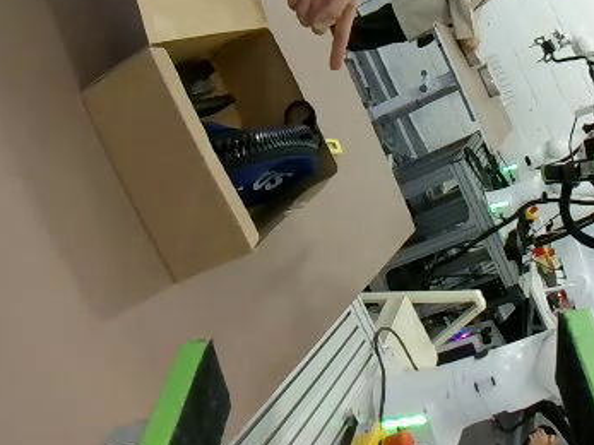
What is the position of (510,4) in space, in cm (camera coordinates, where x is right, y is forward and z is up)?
(146.2, 391.8, 150.2)

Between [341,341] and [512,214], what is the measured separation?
1.699 m

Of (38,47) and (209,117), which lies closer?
(38,47)

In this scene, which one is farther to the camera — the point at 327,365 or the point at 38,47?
the point at 327,365

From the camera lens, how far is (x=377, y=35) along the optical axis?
8.558 ft

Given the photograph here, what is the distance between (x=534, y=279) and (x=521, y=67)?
6.687 ft

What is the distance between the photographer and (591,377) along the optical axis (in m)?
0.111

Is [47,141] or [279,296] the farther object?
[279,296]

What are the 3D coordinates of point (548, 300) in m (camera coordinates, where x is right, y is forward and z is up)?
(1.092, 2.560, -0.359)

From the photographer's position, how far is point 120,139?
0.498 meters

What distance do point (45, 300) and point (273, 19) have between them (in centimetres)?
62.8

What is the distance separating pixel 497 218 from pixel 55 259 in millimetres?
2316

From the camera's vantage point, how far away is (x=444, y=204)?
9.393 feet

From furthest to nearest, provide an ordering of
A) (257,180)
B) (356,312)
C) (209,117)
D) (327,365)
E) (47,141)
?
(356,312)
(327,365)
(209,117)
(257,180)
(47,141)

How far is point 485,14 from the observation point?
400.7 cm

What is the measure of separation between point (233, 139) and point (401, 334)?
962 mm

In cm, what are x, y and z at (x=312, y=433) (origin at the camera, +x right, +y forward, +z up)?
(1.6, 86.2, -30.5)

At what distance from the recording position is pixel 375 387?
41.73 inches

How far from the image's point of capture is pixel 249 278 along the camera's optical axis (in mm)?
628

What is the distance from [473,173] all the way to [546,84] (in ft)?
5.840

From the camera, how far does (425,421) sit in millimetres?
964

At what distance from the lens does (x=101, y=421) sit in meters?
0.407

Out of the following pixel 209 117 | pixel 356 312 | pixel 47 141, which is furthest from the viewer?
pixel 356 312
